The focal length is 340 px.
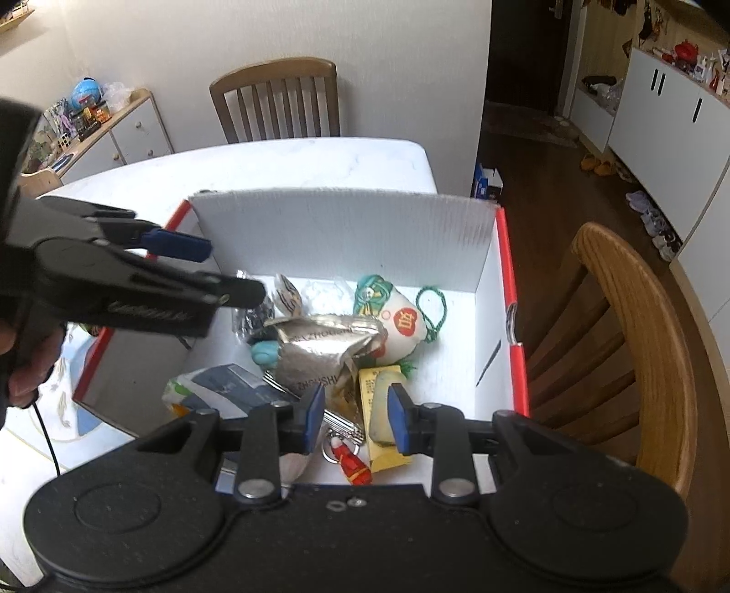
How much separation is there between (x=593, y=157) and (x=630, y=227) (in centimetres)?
69.7

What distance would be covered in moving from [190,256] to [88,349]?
0.830ft

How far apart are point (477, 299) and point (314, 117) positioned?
1054 millimetres

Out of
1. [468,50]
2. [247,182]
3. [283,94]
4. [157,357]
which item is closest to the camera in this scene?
[157,357]

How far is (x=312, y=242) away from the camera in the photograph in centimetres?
30.9

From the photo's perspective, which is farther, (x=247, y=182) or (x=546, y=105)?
(x=546, y=105)

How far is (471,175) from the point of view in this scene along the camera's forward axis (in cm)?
131.2

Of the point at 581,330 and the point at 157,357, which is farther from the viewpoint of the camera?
the point at 581,330

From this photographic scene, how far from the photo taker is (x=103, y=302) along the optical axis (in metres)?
0.105

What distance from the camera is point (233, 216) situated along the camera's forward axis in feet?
0.962

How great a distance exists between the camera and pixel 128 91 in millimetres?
907

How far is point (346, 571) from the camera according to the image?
0.126ft

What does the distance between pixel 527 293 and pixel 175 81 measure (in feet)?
5.401

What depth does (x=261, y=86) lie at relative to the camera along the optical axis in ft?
3.224

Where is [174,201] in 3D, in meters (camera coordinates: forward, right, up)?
(0.473, -0.298, 0.180)

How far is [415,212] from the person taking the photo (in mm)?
262

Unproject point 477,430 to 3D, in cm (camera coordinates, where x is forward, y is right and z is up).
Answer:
(8.8, 3.4, -3.3)

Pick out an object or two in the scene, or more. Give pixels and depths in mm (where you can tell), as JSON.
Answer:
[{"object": "silver foil packet", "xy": [324, 351], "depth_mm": 234}, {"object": "box", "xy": [511, 281], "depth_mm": 197}, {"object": "pale yellow cylinder", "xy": [383, 402]}]
